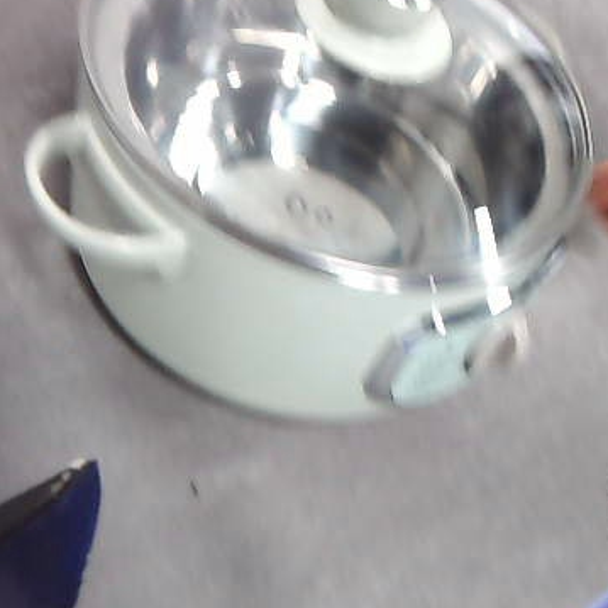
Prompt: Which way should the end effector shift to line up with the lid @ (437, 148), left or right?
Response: right

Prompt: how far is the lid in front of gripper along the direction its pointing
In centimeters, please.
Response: 37.0 cm

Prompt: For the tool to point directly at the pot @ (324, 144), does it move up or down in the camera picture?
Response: up

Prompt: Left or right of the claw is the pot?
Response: left

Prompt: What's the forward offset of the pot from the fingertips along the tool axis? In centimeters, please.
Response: 37.8 cm

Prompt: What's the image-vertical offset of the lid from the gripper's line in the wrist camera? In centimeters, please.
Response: 0.9 cm up

